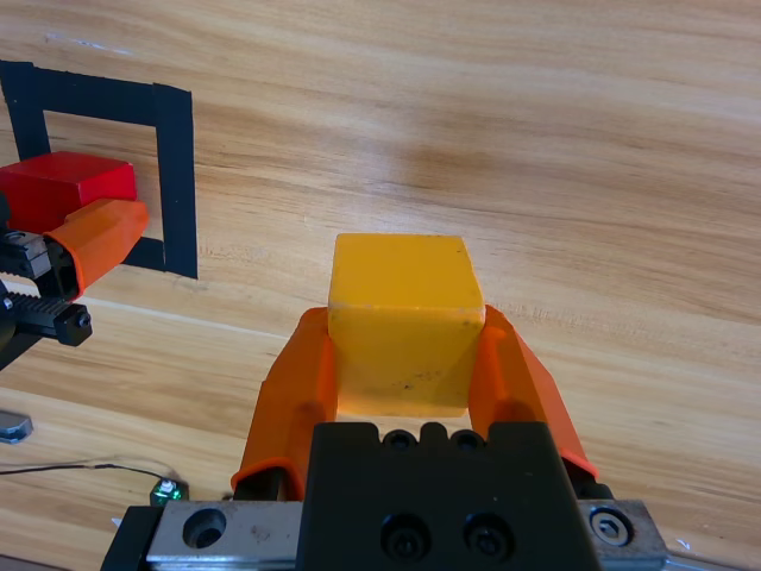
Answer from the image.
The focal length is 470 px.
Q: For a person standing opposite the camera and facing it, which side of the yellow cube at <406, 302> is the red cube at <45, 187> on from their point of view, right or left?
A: right
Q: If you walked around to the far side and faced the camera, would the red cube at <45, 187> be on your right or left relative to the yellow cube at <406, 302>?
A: right
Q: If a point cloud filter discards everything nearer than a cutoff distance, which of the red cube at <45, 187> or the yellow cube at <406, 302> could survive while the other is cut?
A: the red cube
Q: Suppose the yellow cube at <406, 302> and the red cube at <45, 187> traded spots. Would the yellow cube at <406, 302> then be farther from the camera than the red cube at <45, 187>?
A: yes
